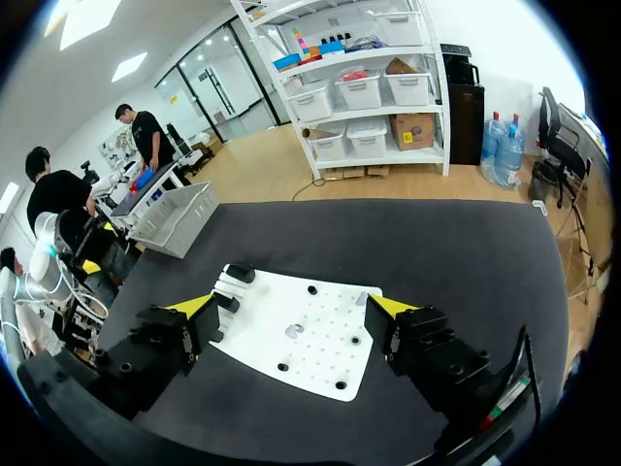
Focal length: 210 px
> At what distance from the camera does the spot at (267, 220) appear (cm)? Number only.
45.7
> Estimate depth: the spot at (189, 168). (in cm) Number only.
331.9
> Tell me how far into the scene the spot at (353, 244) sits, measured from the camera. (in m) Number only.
0.330
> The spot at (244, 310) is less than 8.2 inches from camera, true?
nope
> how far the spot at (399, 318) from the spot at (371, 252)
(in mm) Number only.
248
